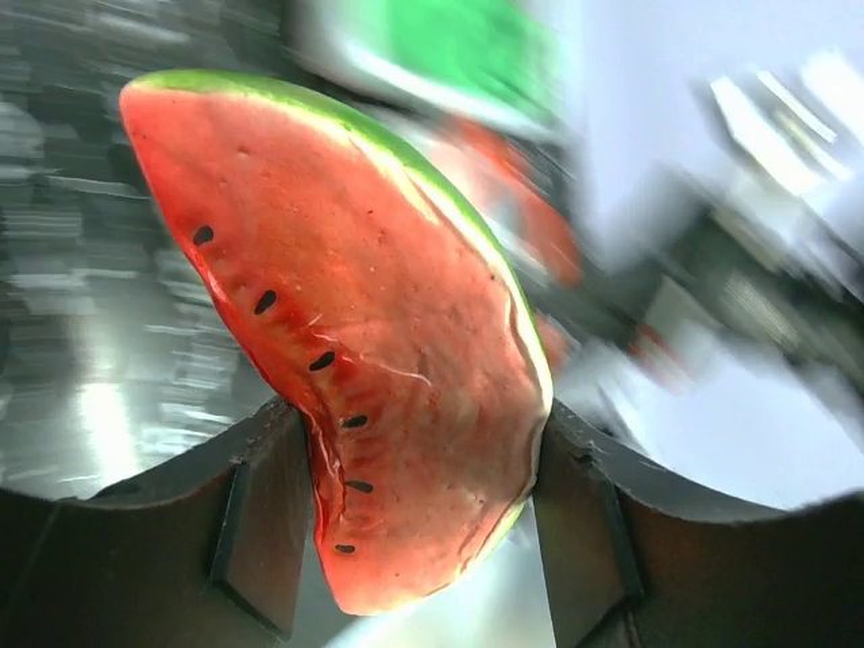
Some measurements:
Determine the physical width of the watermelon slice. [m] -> 0.056
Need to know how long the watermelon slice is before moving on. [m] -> 0.115
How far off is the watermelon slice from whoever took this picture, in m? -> 0.107
